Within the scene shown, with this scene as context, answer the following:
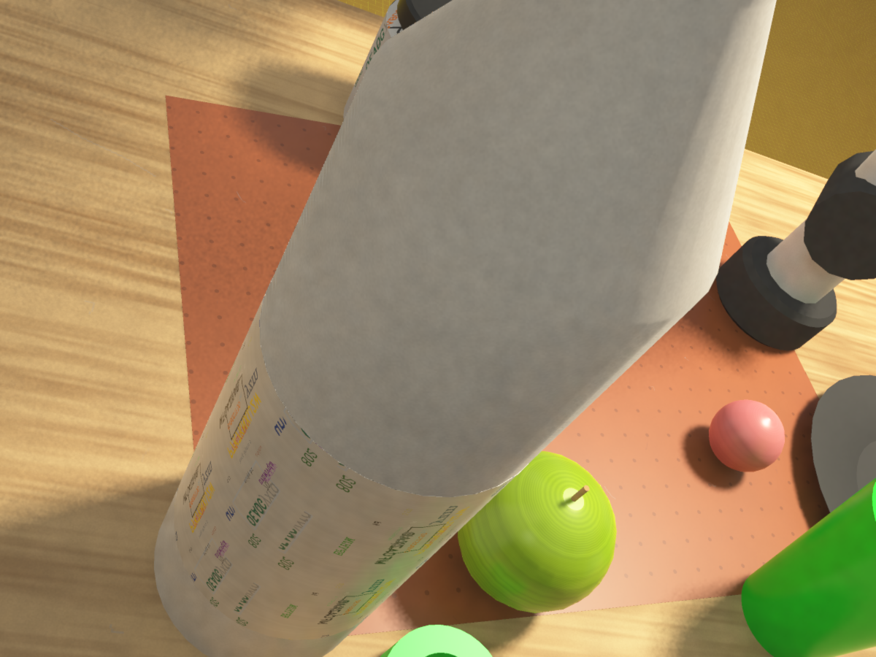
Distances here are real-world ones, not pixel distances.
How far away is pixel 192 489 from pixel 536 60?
7.62 inches

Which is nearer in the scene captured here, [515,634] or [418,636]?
[418,636]

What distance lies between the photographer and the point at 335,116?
54.0 cm

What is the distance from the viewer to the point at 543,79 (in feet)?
0.51

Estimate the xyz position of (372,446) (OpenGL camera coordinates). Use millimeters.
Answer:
(-15, -28, -211)

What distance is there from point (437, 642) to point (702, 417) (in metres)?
0.24

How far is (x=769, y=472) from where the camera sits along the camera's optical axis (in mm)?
517

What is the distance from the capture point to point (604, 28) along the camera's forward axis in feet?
0.49

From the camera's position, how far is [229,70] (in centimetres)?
52.5

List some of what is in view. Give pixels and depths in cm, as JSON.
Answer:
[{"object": "ball", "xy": [747, 436], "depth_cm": 47.8}]

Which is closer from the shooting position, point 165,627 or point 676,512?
point 165,627

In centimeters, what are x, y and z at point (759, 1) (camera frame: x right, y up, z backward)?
(5.4, 5.5, -15.0)

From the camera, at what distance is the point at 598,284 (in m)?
0.17

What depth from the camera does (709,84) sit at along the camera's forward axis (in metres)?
0.15

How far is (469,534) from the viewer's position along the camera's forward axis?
1.214 feet

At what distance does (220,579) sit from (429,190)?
178 millimetres

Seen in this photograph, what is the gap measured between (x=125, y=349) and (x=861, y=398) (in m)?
0.45

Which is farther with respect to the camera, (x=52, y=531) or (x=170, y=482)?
(x=170, y=482)
